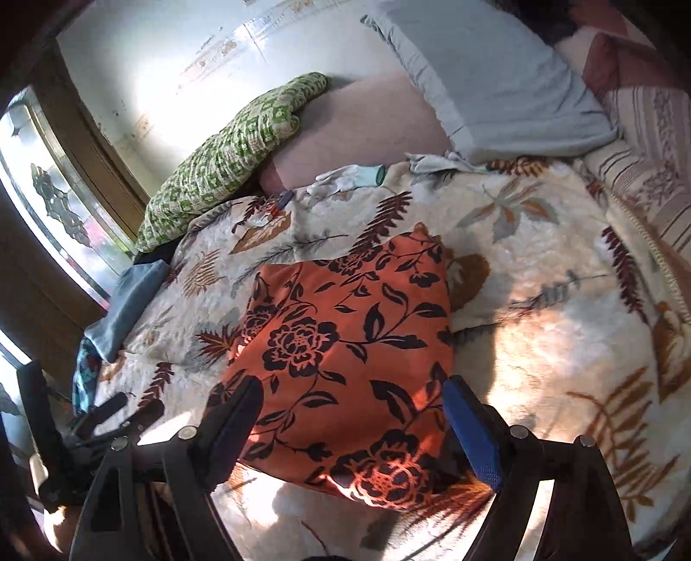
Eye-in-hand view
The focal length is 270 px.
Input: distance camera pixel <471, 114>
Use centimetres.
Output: Its depth is about 31.6 cm.
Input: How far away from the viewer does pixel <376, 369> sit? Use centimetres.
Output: That's 21.8 cm.
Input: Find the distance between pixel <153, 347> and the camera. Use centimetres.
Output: Looks like 41.8 cm.
